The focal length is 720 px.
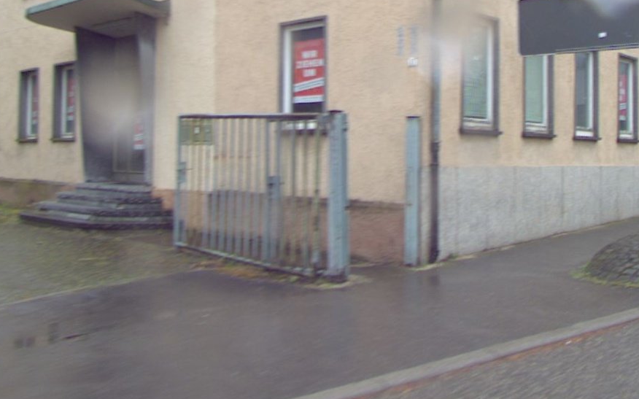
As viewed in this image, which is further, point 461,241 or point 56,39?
point 56,39

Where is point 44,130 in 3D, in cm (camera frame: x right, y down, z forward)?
(-583, -140, 1518)

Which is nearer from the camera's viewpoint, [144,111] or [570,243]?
[570,243]

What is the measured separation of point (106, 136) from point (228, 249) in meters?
6.19

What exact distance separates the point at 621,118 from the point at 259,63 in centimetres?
664

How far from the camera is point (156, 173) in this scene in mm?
12400

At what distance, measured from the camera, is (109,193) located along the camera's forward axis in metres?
12.6

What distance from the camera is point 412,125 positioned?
846 centimetres

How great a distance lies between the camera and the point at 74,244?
10.3 meters

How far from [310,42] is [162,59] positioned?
11.1 ft

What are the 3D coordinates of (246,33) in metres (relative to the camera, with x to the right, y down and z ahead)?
(-1.10, -2.41, 10.72)

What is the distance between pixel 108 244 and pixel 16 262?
1550mm

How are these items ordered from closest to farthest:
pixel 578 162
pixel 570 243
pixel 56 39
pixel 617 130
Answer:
pixel 570 243, pixel 578 162, pixel 617 130, pixel 56 39

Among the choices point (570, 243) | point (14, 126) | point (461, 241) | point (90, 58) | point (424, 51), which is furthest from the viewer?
point (14, 126)

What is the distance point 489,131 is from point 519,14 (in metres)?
1.58

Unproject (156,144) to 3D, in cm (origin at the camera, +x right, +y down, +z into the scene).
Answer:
(-280, -92, 1238)

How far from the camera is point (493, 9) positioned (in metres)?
9.59

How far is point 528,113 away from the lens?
1038cm

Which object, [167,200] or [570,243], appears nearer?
[570,243]

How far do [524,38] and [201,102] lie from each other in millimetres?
5053

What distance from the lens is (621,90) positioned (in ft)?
41.9

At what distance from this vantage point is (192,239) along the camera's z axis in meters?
9.42

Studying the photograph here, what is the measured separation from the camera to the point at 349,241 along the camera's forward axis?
25.4ft
